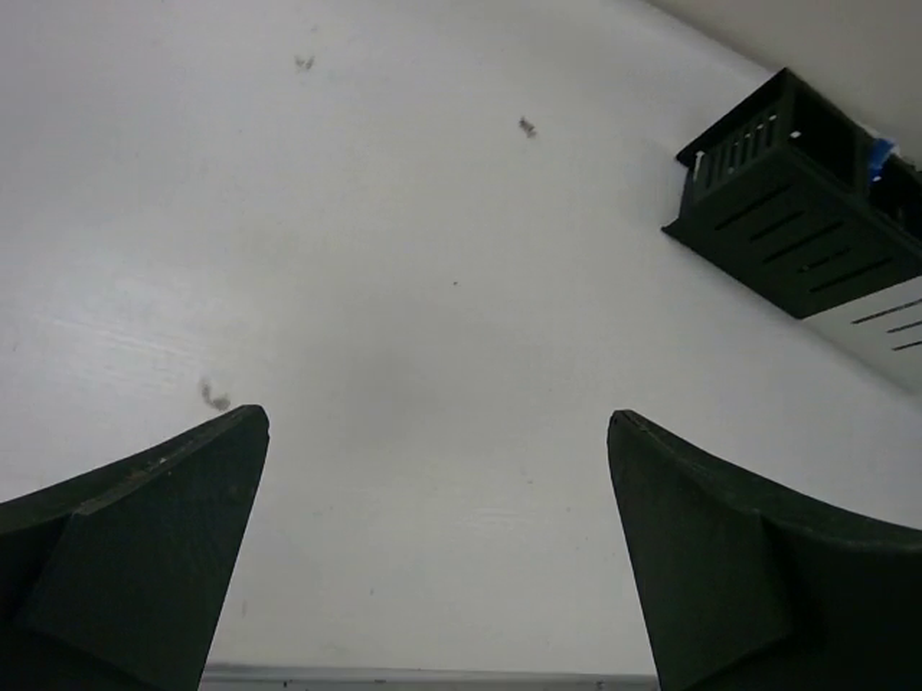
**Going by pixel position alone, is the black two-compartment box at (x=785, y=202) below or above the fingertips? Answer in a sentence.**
The black two-compartment box at (x=785, y=202) appears above the fingertips in the image.

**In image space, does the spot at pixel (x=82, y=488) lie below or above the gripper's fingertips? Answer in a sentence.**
The spot at pixel (x=82, y=488) appears below the gripper's fingertips in the frame.

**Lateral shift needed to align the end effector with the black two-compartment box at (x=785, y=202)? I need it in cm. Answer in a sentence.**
Seen from the wrist camera, the black two-compartment box is offset from the fingertips by 28 centimeters to the right.

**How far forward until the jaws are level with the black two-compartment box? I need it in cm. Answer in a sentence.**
Counting only the direction the gripper points, the black two-compartment box is ahead of the jaw tips by 31 centimeters.

